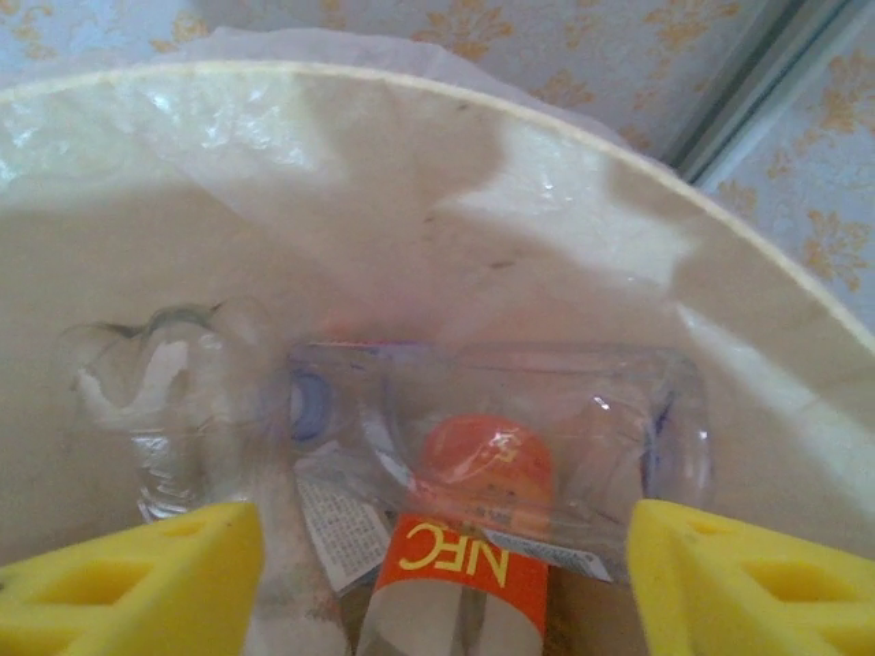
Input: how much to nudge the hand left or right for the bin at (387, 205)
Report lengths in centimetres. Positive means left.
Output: 1.4
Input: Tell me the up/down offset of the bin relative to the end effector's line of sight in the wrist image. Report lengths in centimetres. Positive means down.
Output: -4.0
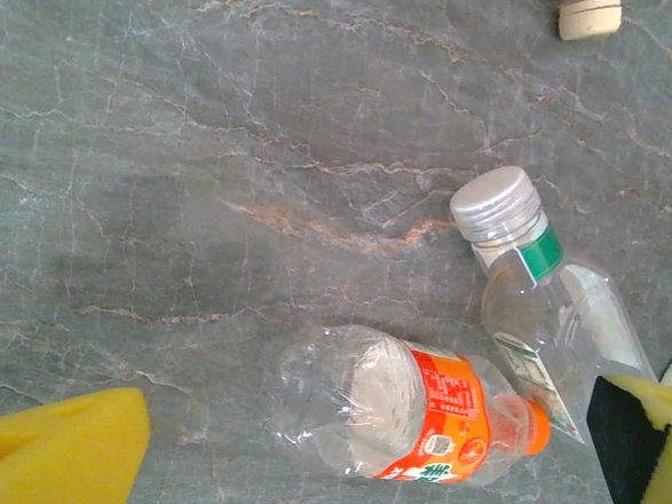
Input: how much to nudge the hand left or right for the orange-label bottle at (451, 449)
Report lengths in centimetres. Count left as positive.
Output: -3.5
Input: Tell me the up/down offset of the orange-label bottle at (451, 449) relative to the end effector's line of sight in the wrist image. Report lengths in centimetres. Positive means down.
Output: 8.9
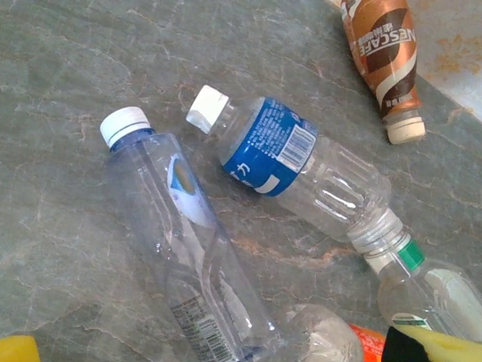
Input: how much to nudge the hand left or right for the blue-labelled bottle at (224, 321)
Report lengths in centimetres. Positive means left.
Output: -0.8
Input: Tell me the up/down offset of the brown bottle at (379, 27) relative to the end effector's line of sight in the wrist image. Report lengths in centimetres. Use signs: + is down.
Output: -8.9
